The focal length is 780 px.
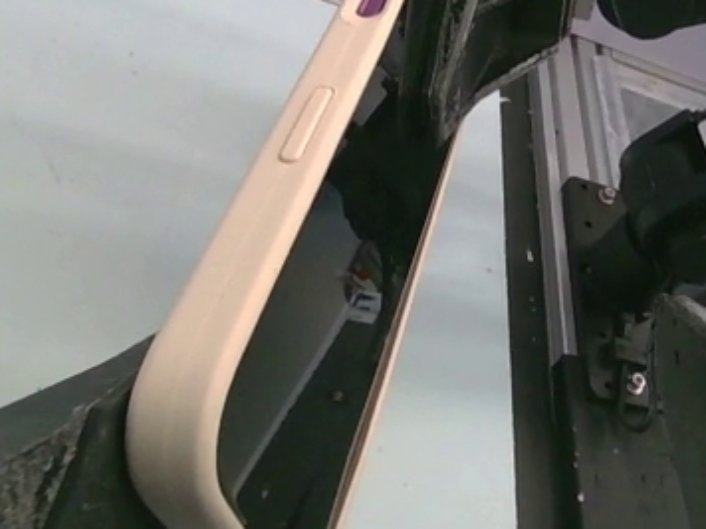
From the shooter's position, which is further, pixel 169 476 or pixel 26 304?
pixel 26 304

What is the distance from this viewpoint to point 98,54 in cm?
55.4

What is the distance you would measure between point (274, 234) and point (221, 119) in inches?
18.35

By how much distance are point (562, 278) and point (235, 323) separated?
0.479 m

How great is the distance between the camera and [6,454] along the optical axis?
0.082 m

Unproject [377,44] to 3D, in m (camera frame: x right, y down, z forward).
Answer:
(0.004, -0.037, 0.130)

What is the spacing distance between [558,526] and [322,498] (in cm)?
35.7

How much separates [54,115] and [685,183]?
397 millimetres

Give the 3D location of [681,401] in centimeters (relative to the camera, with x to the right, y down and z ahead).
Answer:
(5.2, 2.2, 11.8)

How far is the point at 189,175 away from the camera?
20.33 inches

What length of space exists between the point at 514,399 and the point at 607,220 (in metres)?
0.179

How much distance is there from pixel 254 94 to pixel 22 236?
196 mm

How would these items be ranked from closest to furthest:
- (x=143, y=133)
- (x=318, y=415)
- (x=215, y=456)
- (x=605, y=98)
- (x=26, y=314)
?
(x=215, y=456) < (x=318, y=415) < (x=26, y=314) < (x=143, y=133) < (x=605, y=98)

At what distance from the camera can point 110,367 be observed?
113 millimetres

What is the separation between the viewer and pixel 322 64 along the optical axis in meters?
0.127

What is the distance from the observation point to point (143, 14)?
0.589 m

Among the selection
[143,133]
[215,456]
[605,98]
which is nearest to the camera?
[215,456]

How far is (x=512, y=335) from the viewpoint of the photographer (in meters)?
0.522

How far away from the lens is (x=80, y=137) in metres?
0.510

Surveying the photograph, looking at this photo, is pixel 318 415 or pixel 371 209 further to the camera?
pixel 371 209

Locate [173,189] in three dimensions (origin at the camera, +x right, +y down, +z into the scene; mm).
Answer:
(-112, -48, 506)

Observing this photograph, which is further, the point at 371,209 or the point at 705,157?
the point at 705,157

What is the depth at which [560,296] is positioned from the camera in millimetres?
539
